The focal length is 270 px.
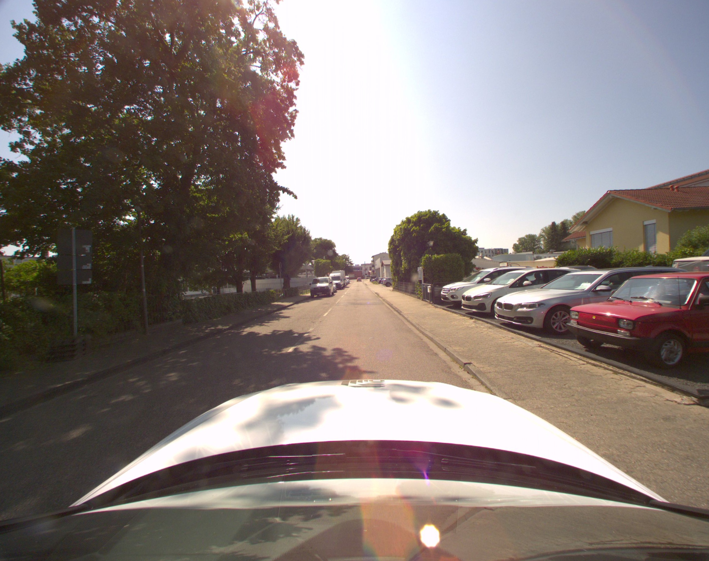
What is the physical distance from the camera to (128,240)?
26.4 ft

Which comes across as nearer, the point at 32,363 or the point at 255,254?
the point at 32,363

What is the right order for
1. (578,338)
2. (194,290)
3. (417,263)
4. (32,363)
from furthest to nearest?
(417,263) → (194,290) → (32,363) → (578,338)

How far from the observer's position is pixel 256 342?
23.2ft

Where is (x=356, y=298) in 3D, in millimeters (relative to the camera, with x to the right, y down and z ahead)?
(-234, 1574, 21008)

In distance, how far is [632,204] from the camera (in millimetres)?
18659

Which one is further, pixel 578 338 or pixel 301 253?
pixel 301 253

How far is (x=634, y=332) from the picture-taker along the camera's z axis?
3.90m

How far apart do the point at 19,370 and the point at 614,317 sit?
1084cm

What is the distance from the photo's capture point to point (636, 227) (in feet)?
60.6

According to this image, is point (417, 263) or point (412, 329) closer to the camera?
point (412, 329)

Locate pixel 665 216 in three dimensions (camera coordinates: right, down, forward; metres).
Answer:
(19.24, -3.88, 16.66)

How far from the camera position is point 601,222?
21.0 meters

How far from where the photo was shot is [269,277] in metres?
71.0

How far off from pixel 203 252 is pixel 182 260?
2.41 feet

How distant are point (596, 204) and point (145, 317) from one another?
2873 centimetres

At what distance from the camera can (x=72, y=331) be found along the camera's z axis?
624 cm

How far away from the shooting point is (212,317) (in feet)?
39.7

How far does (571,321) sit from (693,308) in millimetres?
1446

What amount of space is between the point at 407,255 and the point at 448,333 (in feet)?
46.0

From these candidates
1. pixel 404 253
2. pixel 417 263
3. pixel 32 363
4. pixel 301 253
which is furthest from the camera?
pixel 301 253

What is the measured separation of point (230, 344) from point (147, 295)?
4.31m

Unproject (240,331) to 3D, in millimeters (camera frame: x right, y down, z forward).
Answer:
(-4111, 1786, 9124)
